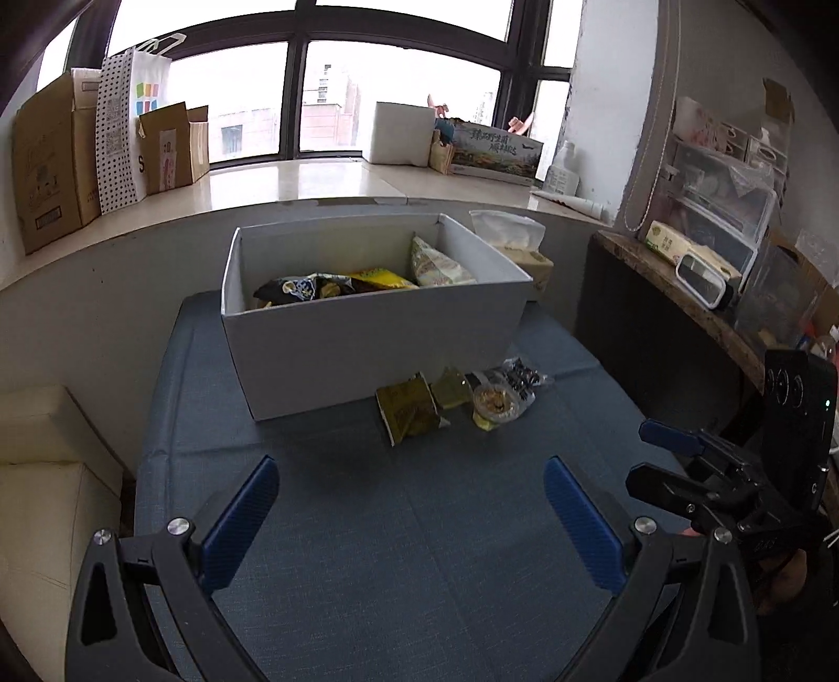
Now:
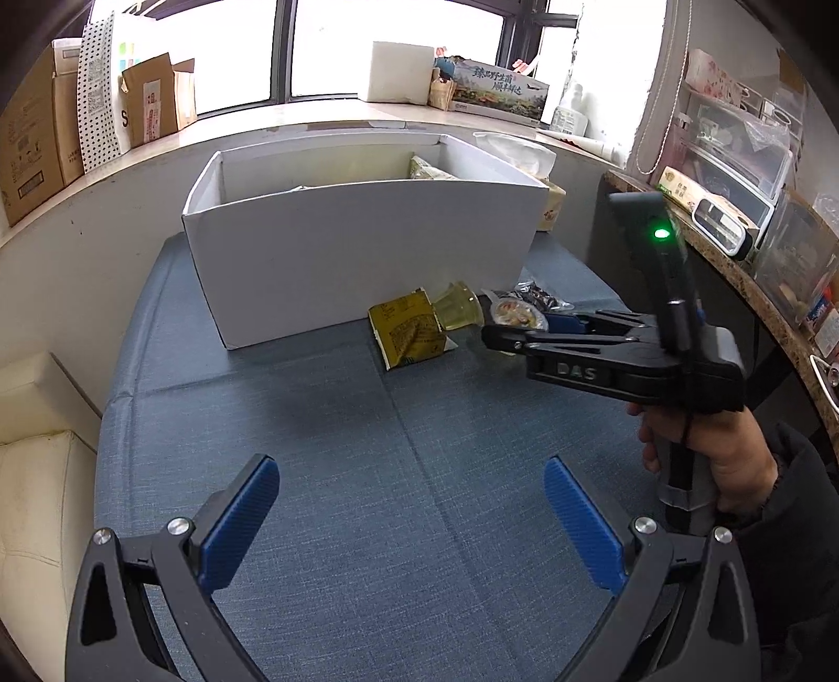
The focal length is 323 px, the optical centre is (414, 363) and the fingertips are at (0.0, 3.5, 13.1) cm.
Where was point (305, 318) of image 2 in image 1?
[322, 397]
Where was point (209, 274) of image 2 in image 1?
[242, 362]
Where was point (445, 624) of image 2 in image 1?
[437, 643]
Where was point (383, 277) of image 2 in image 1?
[387, 364]
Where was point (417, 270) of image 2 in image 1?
[416, 358]
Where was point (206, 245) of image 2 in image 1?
[241, 340]
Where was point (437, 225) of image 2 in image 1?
[433, 323]
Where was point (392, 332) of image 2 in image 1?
[396, 414]
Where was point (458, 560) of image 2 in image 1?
[447, 594]
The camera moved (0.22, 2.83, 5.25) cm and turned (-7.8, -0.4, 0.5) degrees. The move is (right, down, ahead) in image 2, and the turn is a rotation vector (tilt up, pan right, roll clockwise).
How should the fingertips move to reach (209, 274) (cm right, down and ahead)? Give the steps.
Match in image 1: (242, 362)
Lens distortion: too large to triangulate
Depth by eye: about 17.7 cm
Right of the camera: about -13.6 cm
Down from the camera: about -5.9 cm
Offset = (right, down, depth) - fingertips = (-13.6, -5.9, 17.7) - (0.0, 3.5, 13.1) = (-13.6, -9.4, 4.6) cm
If I closed now, would that point be between the fingertips? no
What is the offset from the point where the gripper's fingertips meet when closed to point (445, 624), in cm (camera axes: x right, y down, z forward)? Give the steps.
Match in image 1: (437, 643)
Lens distortion: too large to triangulate
Depth by eye: about 13.2 cm
Right of the camera: about 1.7 cm
Down from the camera: about 14.1 cm
Offset = (right, down, depth) - fingertips = (1.7, 14.1, 13.2) - (0.0, 3.5, 13.1) = (1.7, 10.6, 0.1) cm
If I closed now, would that point be between the fingertips? no
